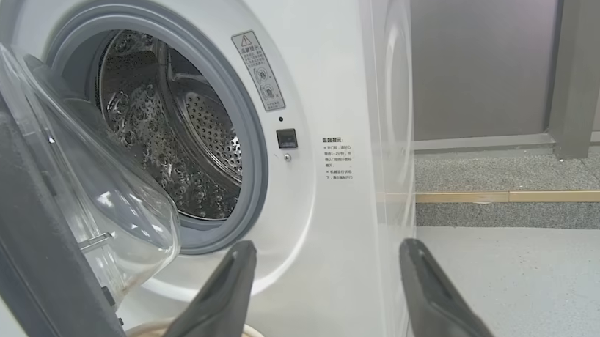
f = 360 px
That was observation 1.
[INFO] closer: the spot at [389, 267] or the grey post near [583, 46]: The spot at [389, 267]
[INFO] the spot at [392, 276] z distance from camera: 46.6 centimeters
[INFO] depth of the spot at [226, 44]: 40.3 centimeters
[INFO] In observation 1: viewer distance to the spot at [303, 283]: 47.4 centimeters
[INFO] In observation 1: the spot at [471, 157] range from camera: 121.7 centimeters
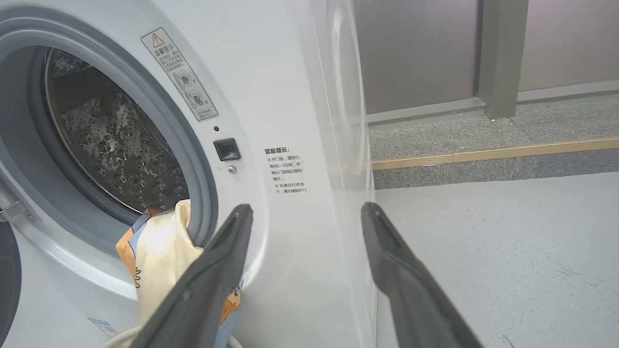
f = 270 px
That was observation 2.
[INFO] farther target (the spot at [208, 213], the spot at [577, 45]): The spot at [577, 45]
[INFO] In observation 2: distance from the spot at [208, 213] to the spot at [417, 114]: 102.2 centimeters
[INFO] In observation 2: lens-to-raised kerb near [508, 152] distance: 84.6 centimeters
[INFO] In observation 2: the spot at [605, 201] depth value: 71.7 centimeters
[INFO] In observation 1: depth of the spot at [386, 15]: 43.2 centimeters
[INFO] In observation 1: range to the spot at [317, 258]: 45.0 centimeters
